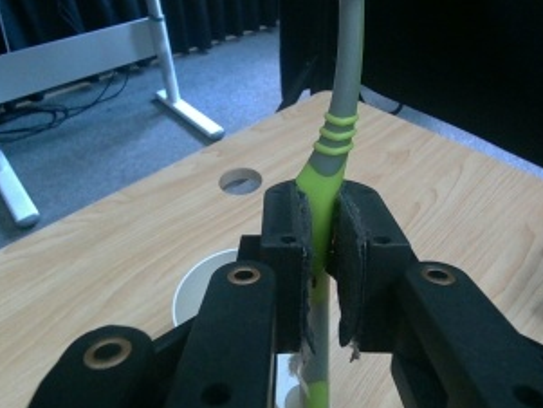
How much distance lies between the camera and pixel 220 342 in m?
0.058

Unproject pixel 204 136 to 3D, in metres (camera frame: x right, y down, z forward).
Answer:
(-0.267, -0.272, 1.580)

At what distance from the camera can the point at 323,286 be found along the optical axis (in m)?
0.110

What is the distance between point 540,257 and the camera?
1.174 ft

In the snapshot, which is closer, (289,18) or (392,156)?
(392,156)

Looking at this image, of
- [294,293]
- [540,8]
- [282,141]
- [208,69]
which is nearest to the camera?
[294,293]

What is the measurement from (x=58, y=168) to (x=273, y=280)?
1.591m

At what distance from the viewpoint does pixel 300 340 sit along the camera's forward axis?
8.4 cm

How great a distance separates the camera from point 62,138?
160.5 centimetres

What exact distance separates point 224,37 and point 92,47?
100.1 centimetres

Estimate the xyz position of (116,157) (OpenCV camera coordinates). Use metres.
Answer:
(-0.586, -0.174, 1.492)

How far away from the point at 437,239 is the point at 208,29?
2.091m

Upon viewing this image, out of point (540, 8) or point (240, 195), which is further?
point (540, 8)

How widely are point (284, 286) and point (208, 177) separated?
0.390 meters

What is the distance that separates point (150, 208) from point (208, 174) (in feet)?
0.260

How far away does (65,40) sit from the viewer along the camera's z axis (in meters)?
1.360

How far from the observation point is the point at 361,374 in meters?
0.284

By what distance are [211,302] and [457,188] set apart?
0.428m

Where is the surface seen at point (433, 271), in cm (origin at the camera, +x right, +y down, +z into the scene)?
(3.1, 1.3, 7.4)

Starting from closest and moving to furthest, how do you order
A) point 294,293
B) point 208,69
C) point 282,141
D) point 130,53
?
point 294,293
point 282,141
point 130,53
point 208,69

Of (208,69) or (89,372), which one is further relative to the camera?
(208,69)

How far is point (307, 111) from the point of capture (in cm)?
56.6

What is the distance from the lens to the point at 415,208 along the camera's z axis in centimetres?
41.0
